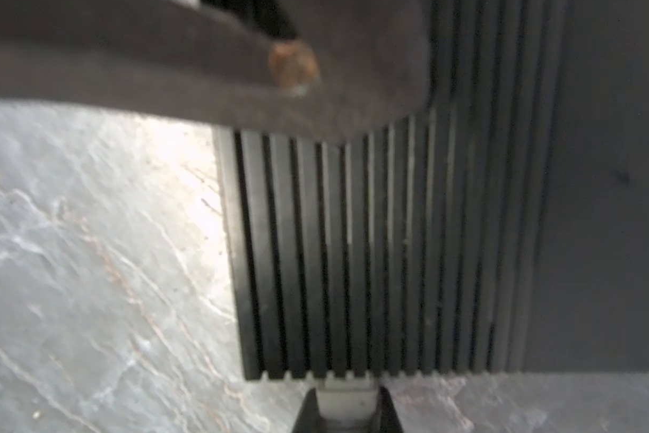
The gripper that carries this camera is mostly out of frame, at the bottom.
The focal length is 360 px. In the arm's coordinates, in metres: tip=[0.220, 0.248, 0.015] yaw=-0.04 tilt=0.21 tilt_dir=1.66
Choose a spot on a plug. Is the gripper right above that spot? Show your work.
Plug: at (346, 404)
Where the gripper would land: (338, 408)
Error right in the picture ~ 0.003 m
Error up in the picture ~ 0.011 m
Picture right, in the arm's axes = (cos(yaw), sin(yaw)) = (cos(-0.04), sin(-0.04)) = (0.999, -0.040)
Picture up, in the arm's axes = (-sin(yaw), cos(yaw)) = (0.040, 0.999)
Move = error right * picture right + error up * picture up = 0.003 * (0.999, -0.040) + 0.011 * (0.040, 0.999) = (0.003, 0.011) m
Goal = tip + move = (0.220, 0.248) + (0.003, 0.011) = (0.223, 0.259) m
Length of the move = sqrt(0.003**2 + 0.011**2) = 0.011 m
Lined up (within 0.02 m)? 0.011 < 0.02, so yes
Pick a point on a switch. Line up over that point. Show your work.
Switch: at (600, 175)
Where the gripper would land: (338, 408)
Error right in the picture ~ 0.041 m
Error up in the picture ~ 0.063 m
Picture right, in the arm's axes = (cos(yaw), sin(yaw)) = (cos(-0.04), sin(-0.04)) = (0.999, -0.040)
Picture up, in the arm's axes = (-sin(yaw), cos(yaw)) = (0.040, 0.999)
Move = error right * picture right + error up * picture up = 0.041 * (0.999, -0.040) + 0.063 * (0.040, 0.999) = (0.043, 0.061) m
Goal = tip + move = (0.220, 0.248) + (0.043, 0.061) = (0.263, 0.309) m
Length of the move = sqrt(0.043**2 + 0.061**2) = 0.075 m
Already lined up (within 0.02 m)? 0.075 >= 0.02, so no
